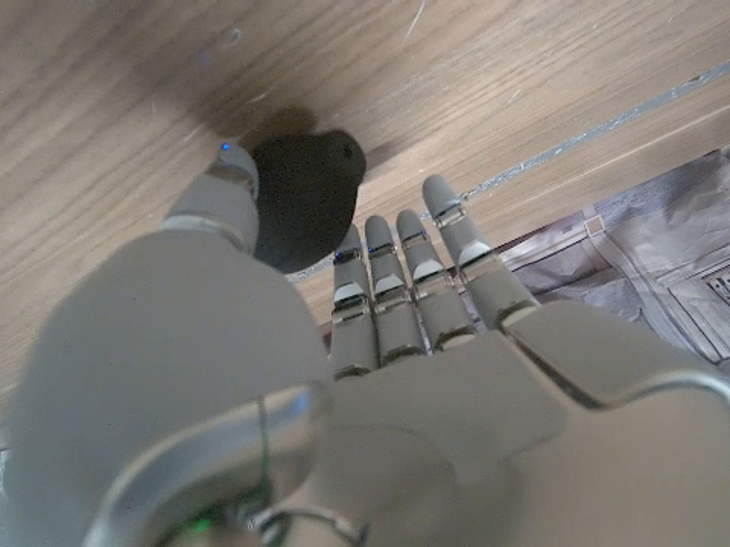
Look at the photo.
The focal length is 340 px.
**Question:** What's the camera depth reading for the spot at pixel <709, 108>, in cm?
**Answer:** Around 29.7 centimetres.

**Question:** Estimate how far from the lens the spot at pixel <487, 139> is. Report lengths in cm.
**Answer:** Roughly 21.5 centimetres.

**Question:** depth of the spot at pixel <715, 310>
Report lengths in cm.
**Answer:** Roughly 42.2 centimetres.

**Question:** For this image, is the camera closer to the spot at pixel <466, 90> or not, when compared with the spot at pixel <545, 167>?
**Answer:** Yes

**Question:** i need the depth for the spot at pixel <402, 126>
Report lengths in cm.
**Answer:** Around 17.6 centimetres.

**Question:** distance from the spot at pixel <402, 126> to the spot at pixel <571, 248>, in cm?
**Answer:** They're about 43.7 centimetres apart.

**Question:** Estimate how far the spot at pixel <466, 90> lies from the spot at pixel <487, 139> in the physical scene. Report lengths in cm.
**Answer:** They're about 5.6 centimetres apart.

